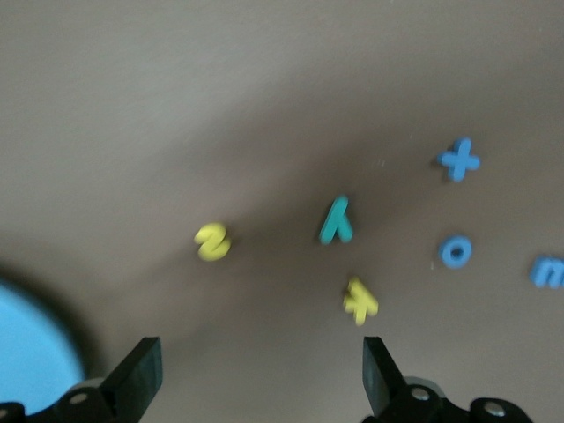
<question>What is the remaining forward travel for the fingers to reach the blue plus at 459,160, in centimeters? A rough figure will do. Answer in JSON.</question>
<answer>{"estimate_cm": 9}</answer>
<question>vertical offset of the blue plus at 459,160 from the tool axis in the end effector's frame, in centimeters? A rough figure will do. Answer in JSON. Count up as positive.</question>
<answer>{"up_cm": 9}</answer>
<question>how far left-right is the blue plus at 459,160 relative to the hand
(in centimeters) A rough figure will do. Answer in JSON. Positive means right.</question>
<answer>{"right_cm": 14}</answer>
